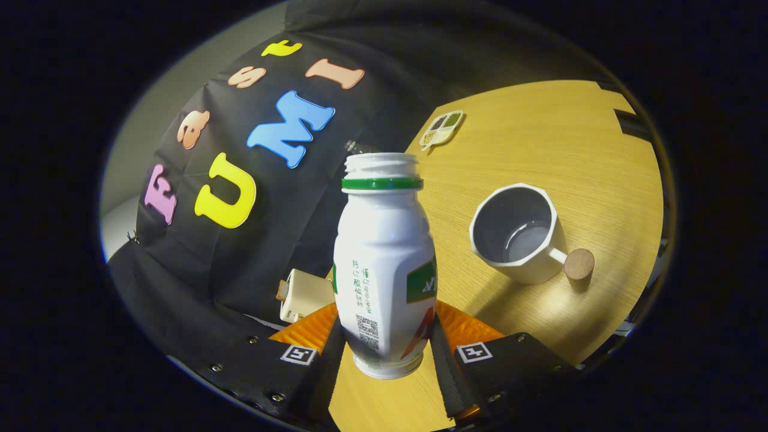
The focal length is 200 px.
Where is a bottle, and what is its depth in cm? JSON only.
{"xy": [385, 263], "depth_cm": 7.8}
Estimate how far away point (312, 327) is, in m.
0.094
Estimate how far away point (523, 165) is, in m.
0.238
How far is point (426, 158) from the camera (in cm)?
53.3
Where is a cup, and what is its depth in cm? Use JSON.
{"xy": [537, 260], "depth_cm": 10.4}
